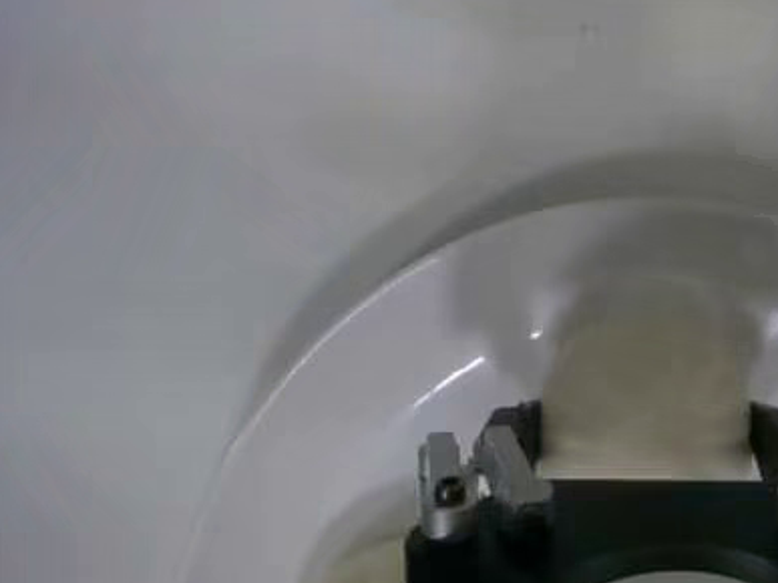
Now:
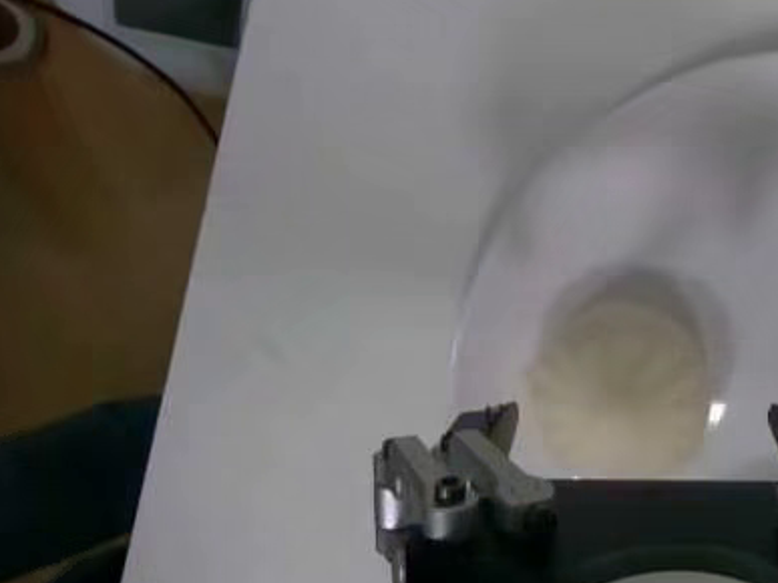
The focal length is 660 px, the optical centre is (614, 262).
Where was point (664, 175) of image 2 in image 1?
[455, 360]
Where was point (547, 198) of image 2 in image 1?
[298, 407]
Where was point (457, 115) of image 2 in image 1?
[191, 294]
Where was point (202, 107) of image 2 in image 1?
hidden
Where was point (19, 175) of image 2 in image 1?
out of view
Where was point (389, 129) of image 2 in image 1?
[101, 318]
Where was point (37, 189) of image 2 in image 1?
out of view
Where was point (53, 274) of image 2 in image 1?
out of view
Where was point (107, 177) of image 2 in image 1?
out of view
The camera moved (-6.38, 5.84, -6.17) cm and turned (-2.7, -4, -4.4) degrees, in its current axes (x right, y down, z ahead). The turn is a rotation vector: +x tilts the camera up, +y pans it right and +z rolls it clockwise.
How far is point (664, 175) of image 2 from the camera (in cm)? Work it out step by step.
Match in image 1: (455, 360)
Lens distortion: small
Corrected for the turn = (455, 360) rotated by (2.7, 4, 4.4) degrees = (498, 317)
Parallax in x = 498 - 664 = -166 px
Pixels from centre = 498 - 614 = -116 px
Depth = (focal length * move right - pixels from centre * move ahead) / parallax = (660 * (-6.38) - (-116) * (-6.17)) / (-166) = (-4210.8 - 715.72) / (-166) = -4926.52 / (-166) = 29.7 cm
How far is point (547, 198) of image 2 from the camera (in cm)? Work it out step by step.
Match in image 1: (298, 407)
Lens distortion: small
Corrected for the turn = (298, 407) rotated by (2.7, 4, 4.4) degrees = (347, 349)
Parallax in x = 347 - 547 = -200 px
Pixels from centre = 347 - 614 = -267 px
Depth = (focal length * move right - pixels from centre * move ahead) / parallax = (660 * (-6.38) - (-267) * (-6.17)) / (-200) = (-4210.8 - 1647.39) / (-200) = -5858.19 / (-200) = 29.3 cm
